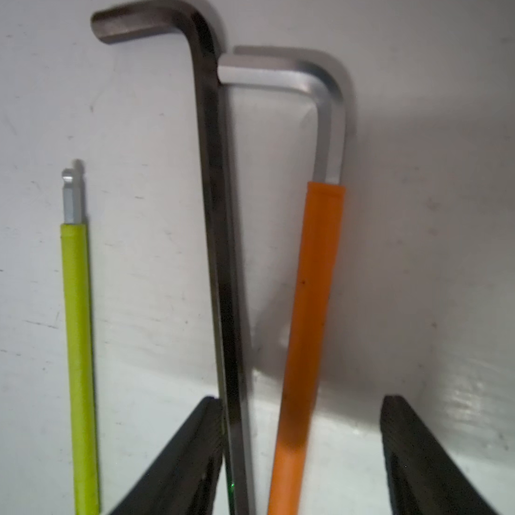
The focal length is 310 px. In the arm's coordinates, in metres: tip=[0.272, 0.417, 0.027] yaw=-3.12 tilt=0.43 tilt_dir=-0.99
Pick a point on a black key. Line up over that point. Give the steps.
Black key: pixel (218, 246)
Where the gripper would land: (304, 402)
Gap right in the image ≈ -0.029 m
Gap up in the image ≈ 0.046 m
Image right, in the arm's axes = (cos(yaw), sin(yaw)) = (cos(-3.12), sin(-3.12)) = (-1.000, -0.022)
Image up, in the arm's axes = (-sin(yaw), cos(yaw)) = (0.022, -1.000)
Move = gap right × image right + gap up × image up = -0.029 × (-1.000, -0.022) + 0.046 × (0.022, -1.000) = (0.030, -0.045) m
Target = tip + move = (0.272, 0.417) + (0.030, -0.045) = (0.302, 0.372) m
Length of the move = √(0.030² + (-0.045)²) = 0.054 m
Lined up before the move (within 0.02 m)? 0.054 ≥ 0.02, so no
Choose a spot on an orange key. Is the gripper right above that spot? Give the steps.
Orange key: pixel (310, 294)
Where the gripper would land: (304, 402)
Gap right in the image ≈ 0.003 m
Gap up in the image ≈ 0.034 m
Image right, in the arm's axes = (cos(yaw), sin(yaw)) = (cos(-3.12), sin(-3.12)) = (-1.000, -0.022)
Image up, in the arm's axes = (-sin(yaw), cos(yaw)) = (0.022, -1.000)
Move = gap right × image right + gap up × image up = 0.003 × (-1.000, -0.022) + 0.034 × (0.022, -1.000) = (-0.002, -0.034) m
Target = tip + move = (0.272, 0.417) + (-0.002, -0.034) = (0.270, 0.383) m
Length of the move = √((-0.002)² + (-0.034)²) = 0.034 m
Lined up (within 0.02 m)? 0.034 ≥ 0.02, so no
